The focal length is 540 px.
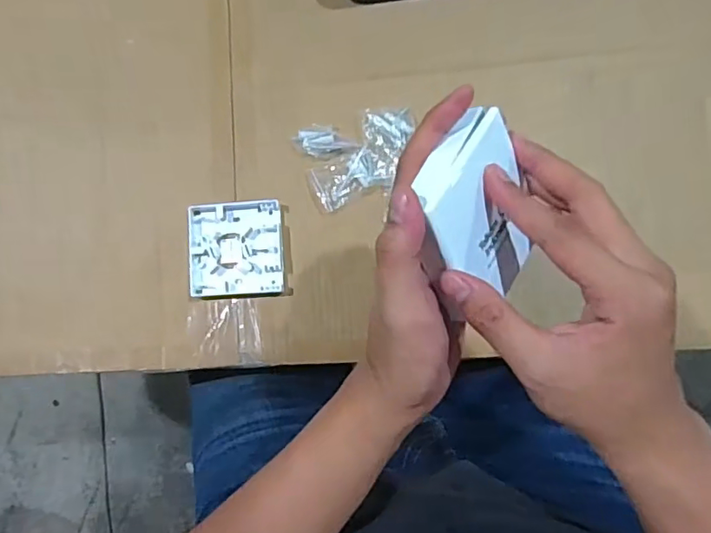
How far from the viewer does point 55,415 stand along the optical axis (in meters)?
1.191

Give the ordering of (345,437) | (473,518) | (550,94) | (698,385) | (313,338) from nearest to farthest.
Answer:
(345,437) → (473,518) → (313,338) → (550,94) → (698,385)

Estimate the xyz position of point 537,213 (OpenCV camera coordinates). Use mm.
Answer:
(86, -25, 279)

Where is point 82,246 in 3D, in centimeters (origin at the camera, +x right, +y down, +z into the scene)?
(-28.3, -2.1, 53.1)

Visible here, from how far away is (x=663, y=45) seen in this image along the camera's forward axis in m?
0.525

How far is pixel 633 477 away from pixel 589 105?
0.375 m

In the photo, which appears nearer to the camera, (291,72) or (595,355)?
(595,355)

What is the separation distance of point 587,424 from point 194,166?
0.411 metres

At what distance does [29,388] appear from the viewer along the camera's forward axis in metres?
1.185

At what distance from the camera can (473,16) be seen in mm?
550

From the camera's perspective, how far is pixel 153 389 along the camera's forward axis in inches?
47.18

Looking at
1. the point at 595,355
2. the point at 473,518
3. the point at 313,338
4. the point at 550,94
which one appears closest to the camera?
the point at 595,355

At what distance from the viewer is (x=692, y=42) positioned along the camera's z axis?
0.517m

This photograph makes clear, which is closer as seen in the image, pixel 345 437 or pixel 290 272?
pixel 345 437

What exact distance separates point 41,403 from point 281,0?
109.3cm

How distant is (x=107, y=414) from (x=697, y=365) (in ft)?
4.130

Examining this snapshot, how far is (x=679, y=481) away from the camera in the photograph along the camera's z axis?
11.21 inches

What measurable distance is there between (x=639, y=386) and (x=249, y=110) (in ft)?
1.317

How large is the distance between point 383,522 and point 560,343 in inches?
6.62

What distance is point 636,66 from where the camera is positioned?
536mm

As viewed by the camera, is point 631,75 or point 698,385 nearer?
point 631,75

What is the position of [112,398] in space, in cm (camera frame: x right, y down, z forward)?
(-57.0, 30.9, 119.7)

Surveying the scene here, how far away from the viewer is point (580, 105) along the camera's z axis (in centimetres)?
55.8
